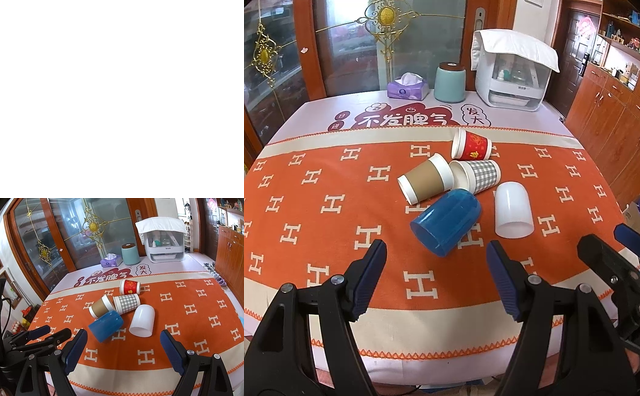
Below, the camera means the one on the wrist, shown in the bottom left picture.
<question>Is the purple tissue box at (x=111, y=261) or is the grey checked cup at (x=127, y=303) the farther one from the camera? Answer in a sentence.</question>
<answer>Comparing the purple tissue box at (x=111, y=261) with the grey checked cup at (x=127, y=303), the object at greater depth is the purple tissue box.</answer>
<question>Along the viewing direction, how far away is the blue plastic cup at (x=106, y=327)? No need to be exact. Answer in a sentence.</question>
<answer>The range from the camera to the blue plastic cup at (x=106, y=327) is 31 centimetres.</answer>
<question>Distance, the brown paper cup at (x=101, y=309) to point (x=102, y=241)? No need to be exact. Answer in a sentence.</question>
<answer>The estimated distance from point (x=102, y=241) to the brown paper cup at (x=101, y=309) is 66 centimetres.</answer>
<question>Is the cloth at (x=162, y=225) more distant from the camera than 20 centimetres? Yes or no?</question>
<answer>Yes.</answer>
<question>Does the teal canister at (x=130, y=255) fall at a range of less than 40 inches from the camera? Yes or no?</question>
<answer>Yes.</answer>
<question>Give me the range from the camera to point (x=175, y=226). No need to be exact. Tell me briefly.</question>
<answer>The z-distance from the camera to point (x=175, y=226) is 45 centimetres.</answer>
